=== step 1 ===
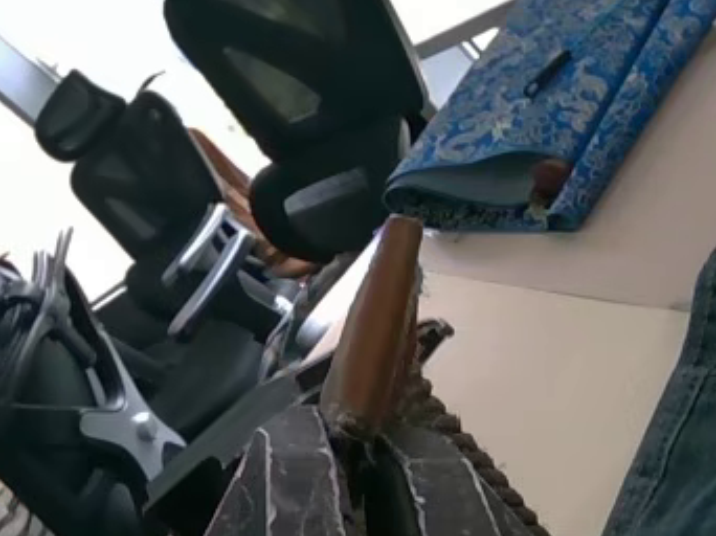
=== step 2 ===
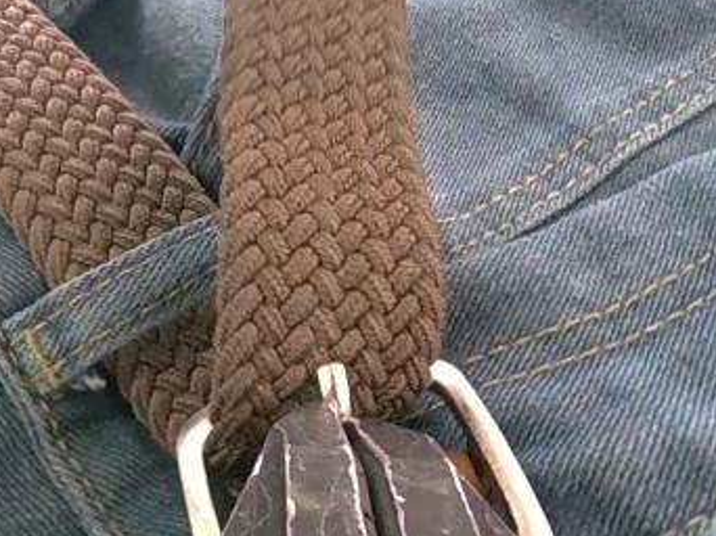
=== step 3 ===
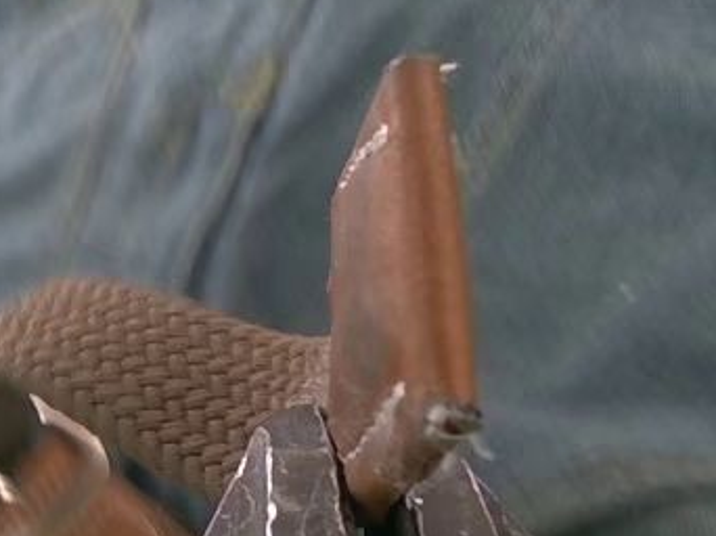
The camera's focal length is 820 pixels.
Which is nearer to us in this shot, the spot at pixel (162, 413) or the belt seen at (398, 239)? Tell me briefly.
The belt seen at (398, 239), I think.
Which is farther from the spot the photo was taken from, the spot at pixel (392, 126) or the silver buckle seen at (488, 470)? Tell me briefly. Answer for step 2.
Probably the spot at pixel (392, 126).
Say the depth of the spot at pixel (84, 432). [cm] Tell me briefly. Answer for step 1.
I'd estimate 119.9 cm.
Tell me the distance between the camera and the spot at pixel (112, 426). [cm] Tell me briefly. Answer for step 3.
12.4 cm from the camera.
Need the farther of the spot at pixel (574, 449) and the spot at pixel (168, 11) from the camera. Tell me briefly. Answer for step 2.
The spot at pixel (168, 11) is the farther one.
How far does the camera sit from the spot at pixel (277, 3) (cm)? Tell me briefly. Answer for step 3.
27.4 cm.
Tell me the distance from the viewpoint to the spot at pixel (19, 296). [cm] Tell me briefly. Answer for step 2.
Roughly 12.2 cm from the viewpoint.
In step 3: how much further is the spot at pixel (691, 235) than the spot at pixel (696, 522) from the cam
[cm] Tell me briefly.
By about 3.2 cm.
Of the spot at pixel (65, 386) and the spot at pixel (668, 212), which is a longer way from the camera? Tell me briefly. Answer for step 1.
The spot at pixel (65, 386) is farther.
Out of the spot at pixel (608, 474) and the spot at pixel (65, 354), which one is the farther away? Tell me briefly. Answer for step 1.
The spot at pixel (65, 354) is more distant.
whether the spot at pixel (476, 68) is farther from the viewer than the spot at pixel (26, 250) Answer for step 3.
no
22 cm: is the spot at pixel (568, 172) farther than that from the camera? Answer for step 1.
yes
